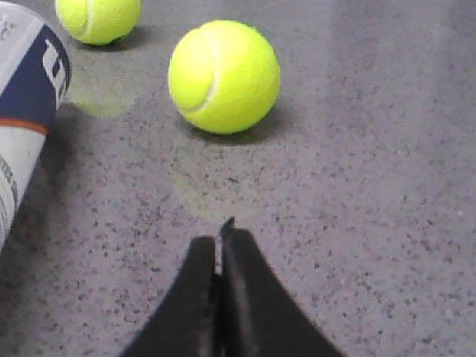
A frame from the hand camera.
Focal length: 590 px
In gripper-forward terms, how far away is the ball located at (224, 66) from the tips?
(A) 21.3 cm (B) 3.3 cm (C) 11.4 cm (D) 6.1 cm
A
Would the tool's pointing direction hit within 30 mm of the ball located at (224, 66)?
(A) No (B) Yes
B
